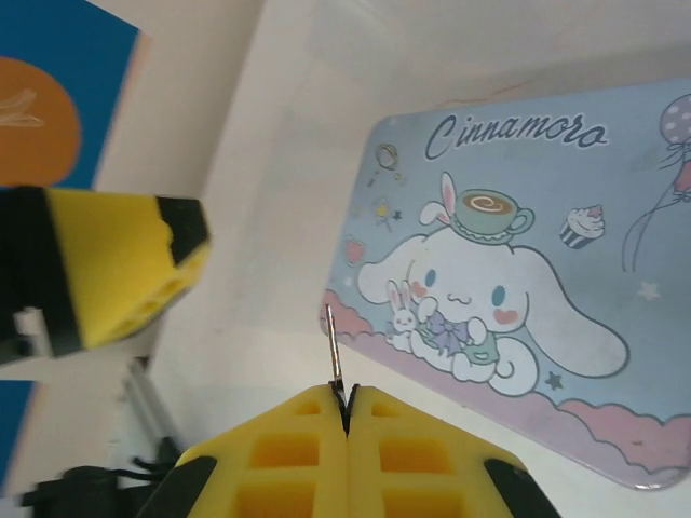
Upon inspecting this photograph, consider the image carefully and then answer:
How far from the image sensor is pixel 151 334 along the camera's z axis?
72.0 cm

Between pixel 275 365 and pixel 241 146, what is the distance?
31.2 centimetres

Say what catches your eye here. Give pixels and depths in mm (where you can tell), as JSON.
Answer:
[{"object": "key", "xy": [335, 343]}, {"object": "pastel cartoon tin box", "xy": [561, 216], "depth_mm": 154}]

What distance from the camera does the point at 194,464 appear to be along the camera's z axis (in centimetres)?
6.2

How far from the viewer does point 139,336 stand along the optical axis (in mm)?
709

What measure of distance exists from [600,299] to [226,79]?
2.248 ft

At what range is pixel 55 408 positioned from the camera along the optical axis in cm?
65.7

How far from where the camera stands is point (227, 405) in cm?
45.1

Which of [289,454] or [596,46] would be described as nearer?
[289,454]

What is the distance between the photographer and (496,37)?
288 millimetres

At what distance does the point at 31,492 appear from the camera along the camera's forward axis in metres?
0.370

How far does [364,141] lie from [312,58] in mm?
168

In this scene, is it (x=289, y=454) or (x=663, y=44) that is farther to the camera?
(x=663, y=44)

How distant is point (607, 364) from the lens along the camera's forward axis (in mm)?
134

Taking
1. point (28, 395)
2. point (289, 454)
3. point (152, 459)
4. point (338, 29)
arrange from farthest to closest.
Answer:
point (28, 395), point (152, 459), point (338, 29), point (289, 454)

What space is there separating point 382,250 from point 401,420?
0.489 feet

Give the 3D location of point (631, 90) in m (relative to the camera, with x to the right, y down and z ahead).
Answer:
(0.100, -0.058, 0.146)

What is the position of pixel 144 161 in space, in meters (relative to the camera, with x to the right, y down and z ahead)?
(-0.304, -0.148, 0.647)
